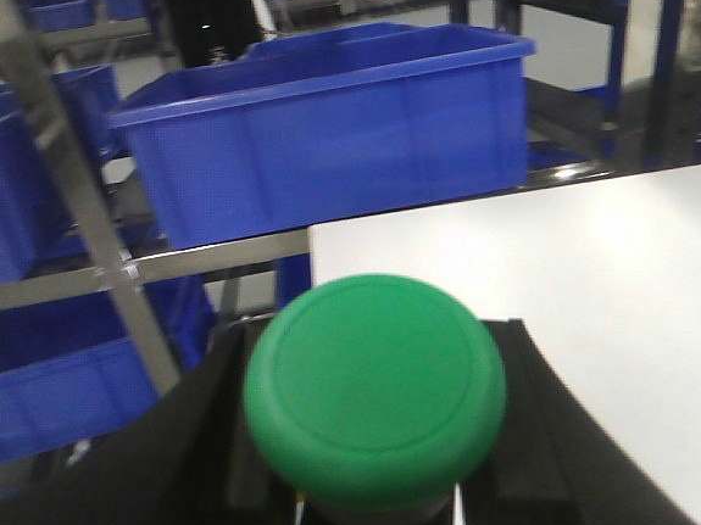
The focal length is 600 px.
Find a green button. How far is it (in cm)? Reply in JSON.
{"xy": [373, 383], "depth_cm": 8.1}
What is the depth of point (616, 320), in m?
0.47
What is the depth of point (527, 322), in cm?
48.1
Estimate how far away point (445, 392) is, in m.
0.08
